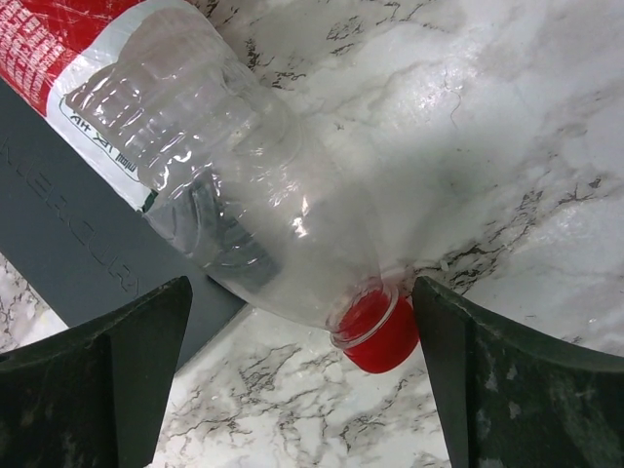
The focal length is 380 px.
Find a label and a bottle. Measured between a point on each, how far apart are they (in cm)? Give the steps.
Label: pixel (55, 41), depth ≈ 10.7 cm
Bottle: pixel (254, 202), depth ≈ 12.5 cm
Offset in the image plane ≈ 7.0 cm
Depth offset = 12.5 − 10.7 = 1.8 cm
Total distance = √(offset in the image plane² + depth offset²) = √(7.0² + 1.8²) = 7.2 cm
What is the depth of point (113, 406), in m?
0.094
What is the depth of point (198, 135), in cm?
11.6
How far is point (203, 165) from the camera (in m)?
0.118
